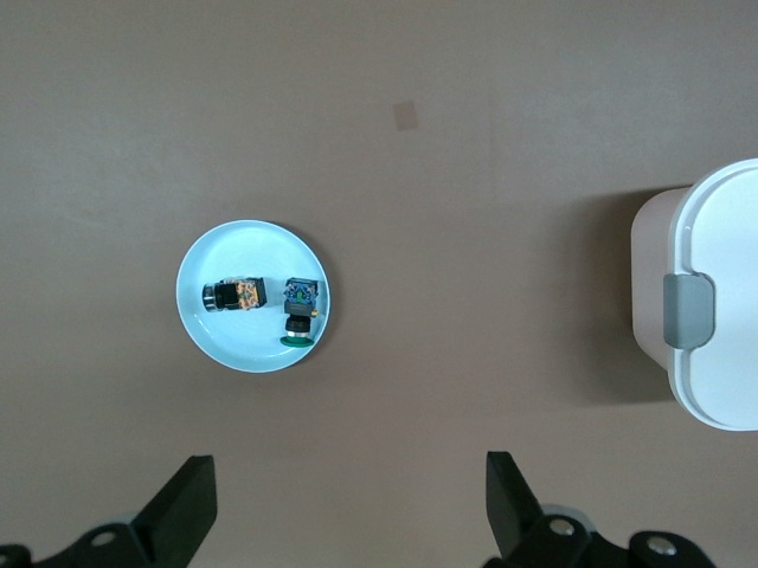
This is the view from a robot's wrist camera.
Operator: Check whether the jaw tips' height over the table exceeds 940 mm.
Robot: no
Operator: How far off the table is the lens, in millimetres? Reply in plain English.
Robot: It's 539 mm up.
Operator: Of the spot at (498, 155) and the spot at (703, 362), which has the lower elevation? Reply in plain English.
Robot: The spot at (498, 155) is lower.
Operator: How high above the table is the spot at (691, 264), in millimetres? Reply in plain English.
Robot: It's 151 mm up.
